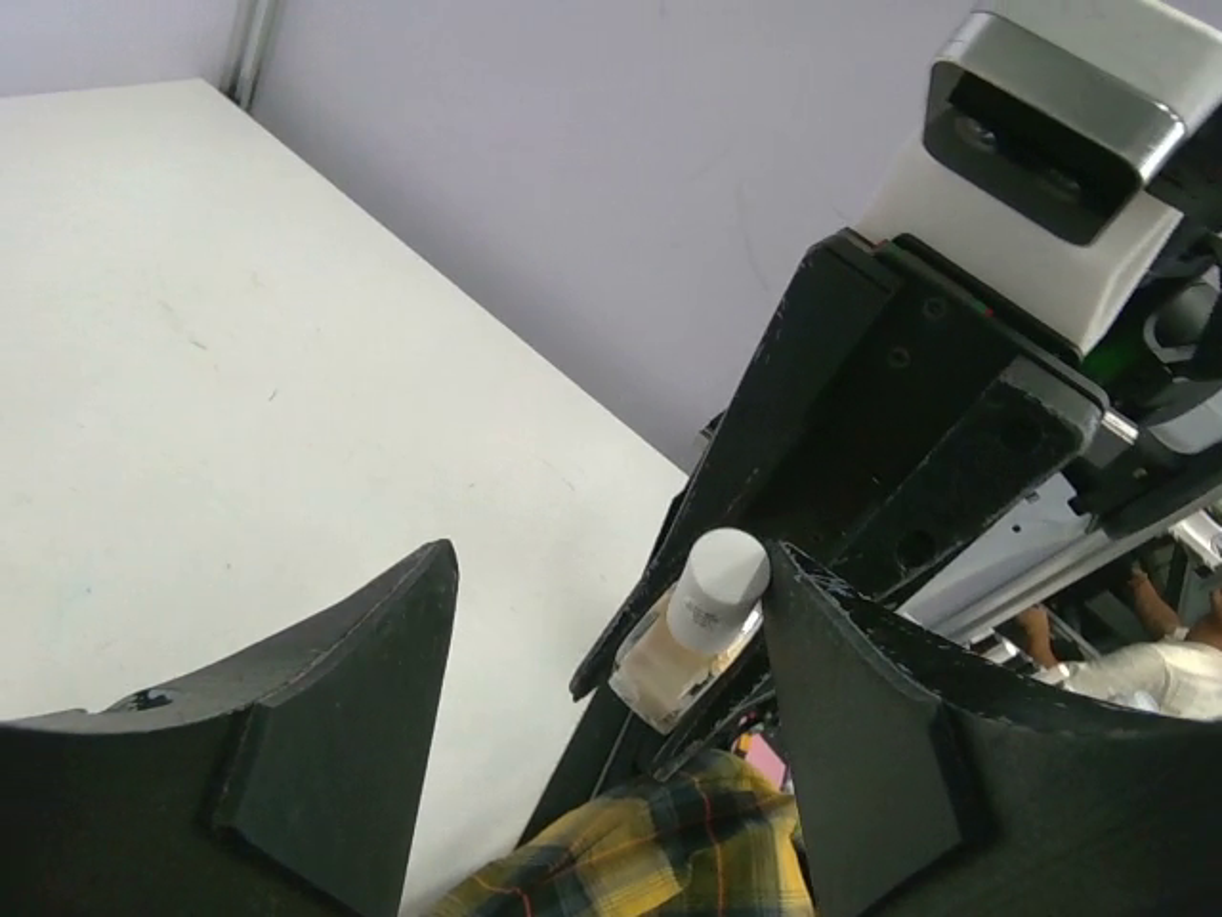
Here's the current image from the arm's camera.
Prompt: Hey, can you tell me if the white cap near x=722, y=581 is wider than 3 centimetres? Yes or no?
Response: No.

Prompt: Where the bottle near x=694, y=631 currently is, that's where the white cap near x=722, y=581 should go; what's the move in the camera's left/right, up/down and forward/back directions? Measure in centimeters. Positive means left and down and forward.
Response: 0.4, 1.2, 1.1

